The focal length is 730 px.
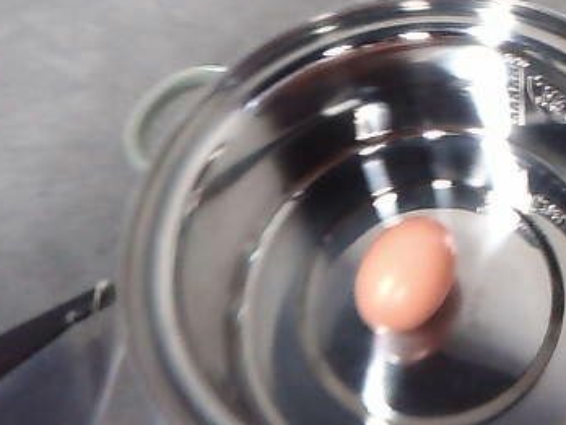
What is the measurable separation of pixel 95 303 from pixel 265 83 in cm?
24.5

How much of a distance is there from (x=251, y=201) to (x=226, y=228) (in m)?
0.019

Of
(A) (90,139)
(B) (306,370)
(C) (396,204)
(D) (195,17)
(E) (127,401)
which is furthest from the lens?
(D) (195,17)

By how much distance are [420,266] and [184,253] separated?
10.5 centimetres

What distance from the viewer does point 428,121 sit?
1.219 ft

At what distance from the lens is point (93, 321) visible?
12.1cm

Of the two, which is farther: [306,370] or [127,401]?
[127,401]

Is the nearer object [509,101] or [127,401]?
[509,101]

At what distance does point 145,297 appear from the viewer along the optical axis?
0.314 meters

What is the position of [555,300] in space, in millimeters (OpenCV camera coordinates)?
(134, 44, 351)

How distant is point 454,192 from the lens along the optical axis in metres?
0.387

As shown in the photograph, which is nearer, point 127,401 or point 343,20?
point 343,20

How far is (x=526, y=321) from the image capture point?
1.160 feet

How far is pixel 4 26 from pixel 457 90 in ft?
1.444

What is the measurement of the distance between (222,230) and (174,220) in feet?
0.100

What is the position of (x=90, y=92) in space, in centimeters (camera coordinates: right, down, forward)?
(-14.4, -9.2, 57.5)

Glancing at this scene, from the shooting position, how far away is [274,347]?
1.203ft

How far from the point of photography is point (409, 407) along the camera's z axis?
348mm

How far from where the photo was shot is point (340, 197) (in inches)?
15.44

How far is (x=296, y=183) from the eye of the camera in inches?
15.06

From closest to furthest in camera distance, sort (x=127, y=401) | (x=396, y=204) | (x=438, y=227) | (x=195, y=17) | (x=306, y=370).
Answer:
1. (x=438, y=227)
2. (x=306, y=370)
3. (x=396, y=204)
4. (x=127, y=401)
5. (x=195, y=17)

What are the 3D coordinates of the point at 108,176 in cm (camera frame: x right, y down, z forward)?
(-11.9, -2.5, 52.7)
